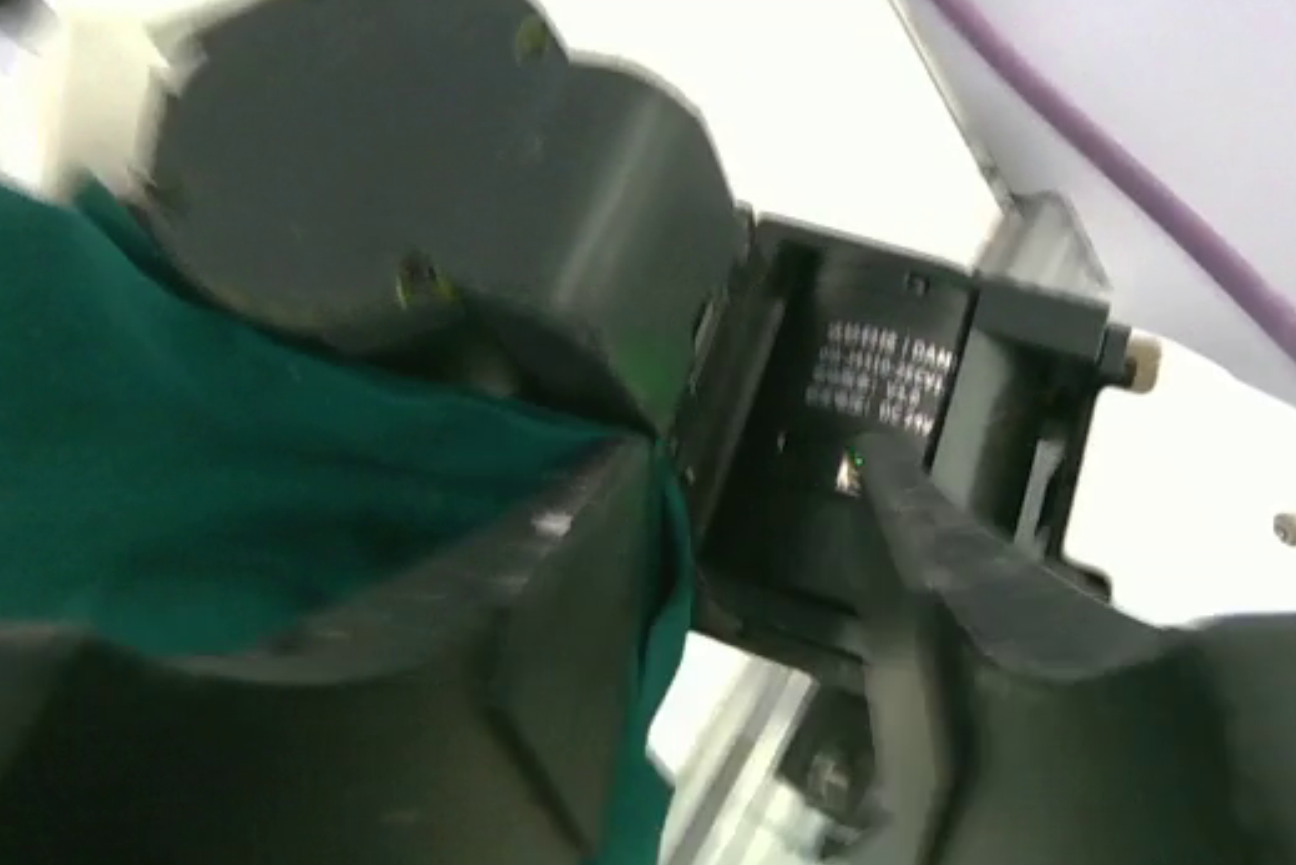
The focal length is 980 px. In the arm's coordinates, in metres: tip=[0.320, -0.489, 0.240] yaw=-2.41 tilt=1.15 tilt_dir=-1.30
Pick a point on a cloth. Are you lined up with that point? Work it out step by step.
Cloth: at (195, 482)
Where the gripper would land, going straight down: (676, 444)
Error right in the picture ≈ -0.066 m
Error up in the picture ≈ -0.004 m
Picture right, in the arm's axes = (cos(yaw), sin(yaw)) = (cos(-2.41), sin(-2.41)) = (-0.744, -0.668)
Picture up, in the arm's axes = (-sin(yaw), cos(yaw)) = (0.668, -0.744)
Move = error right * picture right + error up * picture up = -0.066 * (-0.744, -0.668) + (-0.004) * (0.668, -0.744) = (0.046, 0.047) m
New position = tip + move = (0.320, -0.489) + (0.046, 0.047) = (0.366, -0.442) m
Length of the move = sqrt(0.046^2 + 0.047^2) = 0.066 m
Lined up (within 0.02 m)? 0.066 >= 0.02, so no
